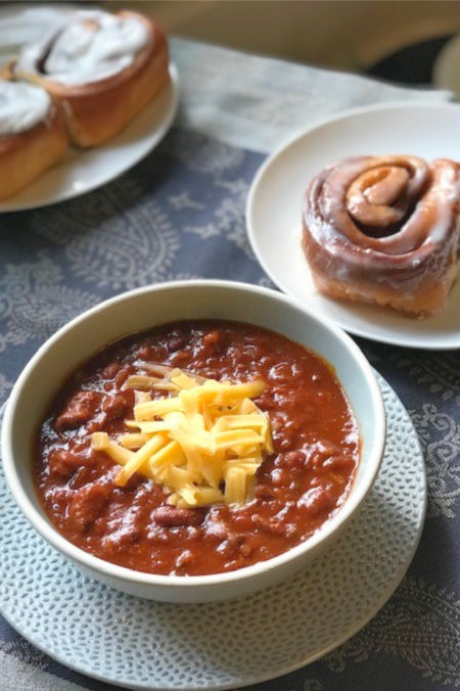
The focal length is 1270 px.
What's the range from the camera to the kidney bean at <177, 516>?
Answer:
46.2 centimeters from the camera.
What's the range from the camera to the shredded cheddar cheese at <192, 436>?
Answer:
46.8 centimeters from the camera.
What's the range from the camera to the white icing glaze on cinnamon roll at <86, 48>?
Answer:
70.1 centimeters from the camera.
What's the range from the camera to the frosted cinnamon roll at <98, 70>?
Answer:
69.1 centimeters from the camera.
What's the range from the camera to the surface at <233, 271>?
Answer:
62.3 centimeters from the camera.
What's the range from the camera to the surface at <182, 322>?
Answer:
53.3 centimeters from the camera.
